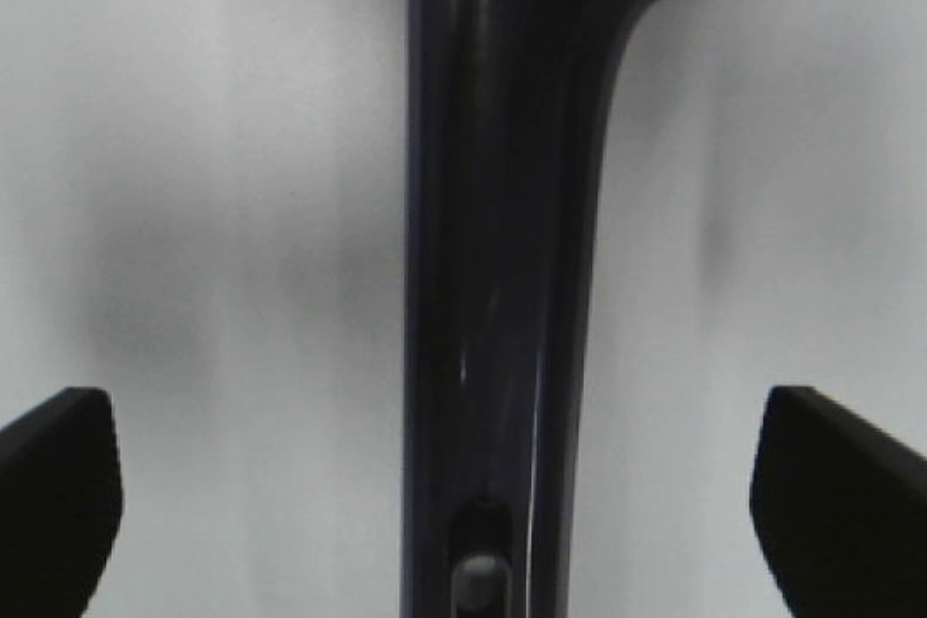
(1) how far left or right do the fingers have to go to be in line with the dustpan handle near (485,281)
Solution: Right 0.4 inches
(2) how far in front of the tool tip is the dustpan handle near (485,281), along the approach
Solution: About 1.6 inches
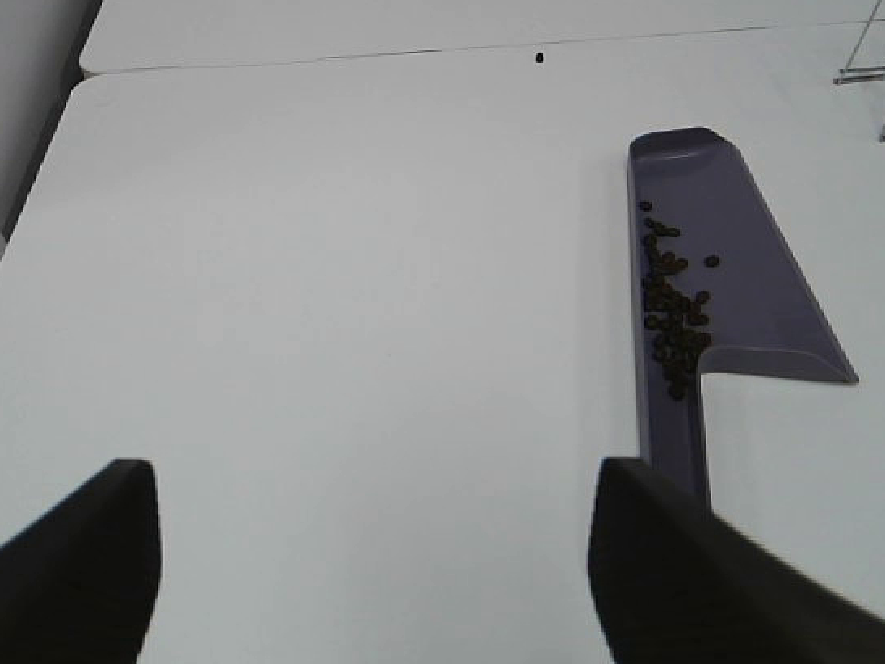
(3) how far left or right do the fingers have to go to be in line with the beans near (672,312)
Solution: Right 7.1 inches
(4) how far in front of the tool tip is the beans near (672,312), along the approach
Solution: About 13.3 inches
